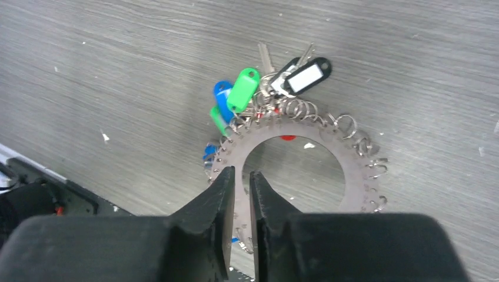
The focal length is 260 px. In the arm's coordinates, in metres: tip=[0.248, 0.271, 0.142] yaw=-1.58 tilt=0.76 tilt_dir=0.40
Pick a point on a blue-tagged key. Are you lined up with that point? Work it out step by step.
Blue-tagged key: at (222, 87)
Where the gripper would land if lowered straight down: (286, 139)
Gap right in the image ≈ -0.067 m
Gap up in the image ≈ 0.053 m
Image right, in the arm's axes = (cos(yaw), sin(yaw)) = (cos(-1.58), sin(-1.58)) = (-0.009, -1.000)
Image up, in the arm's axes = (-sin(yaw), cos(yaw)) = (1.000, -0.009)
Move = gap right × image right + gap up × image up = -0.067 × (-0.009, -1.000) + 0.053 × (1.000, -0.009) = (0.054, 0.067) m
Goal = tip + move = (0.248, 0.271) + (0.054, 0.067) = (0.302, 0.338) m
Length of the move = √(0.054² + 0.067²) = 0.086 m
Lined up (within 0.02 m)? 0.086 ≥ 0.02, so no
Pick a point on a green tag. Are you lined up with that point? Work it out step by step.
Green tag: at (246, 82)
Where the gripper would land if lowered straight down: (286, 139)
Gap right in the image ≈ -0.039 m
Gap up in the image ≈ 0.059 m
Image right, in the arm's axes = (cos(yaw), sin(yaw)) = (cos(-1.58), sin(-1.58)) = (-0.009, -1.000)
Image up, in the arm's axes = (-sin(yaw), cos(yaw)) = (1.000, -0.009)
Move = gap right × image right + gap up × image up = -0.039 × (-0.009, -1.000) + 0.059 × (1.000, -0.009) = (0.059, 0.038) m
Goal = tip + move = (0.248, 0.271) + (0.059, 0.038) = (0.307, 0.309) m
Length of the move = √(0.059² + 0.038²) = 0.070 m
Lined up (within 0.02 m)? 0.070 ≥ 0.02, so no
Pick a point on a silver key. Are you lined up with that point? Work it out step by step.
Silver key: at (269, 69)
Where the gripper would land if lowered straight down: (286, 139)
Gap right in the image ≈ -0.019 m
Gap up in the image ≈ 0.072 m
Image right, in the arm's axes = (cos(yaw), sin(yaw)) = (cos(-1.58), sin(-1.58)) = (-0.009, -1.000)
Image up, in the arm's axes = (-sin(yaw), cos(yaw)) = (1.000, -0.009)
Move = gap right × image right + gap up × image up = -0.019 × (-0.009, -1.000) + 0.072 × (1.000, -0.009) = (0.072, 0.018) m
Goal = tip + move = (0.248, 0.271) + (0.072, 0.018) = (0.320, 0.289) m
Length of the move = √(0.072² + 0.018²) = 0.074 m
Lined up (within 0.02 m)? 0.074 ≥ 0.02, so no
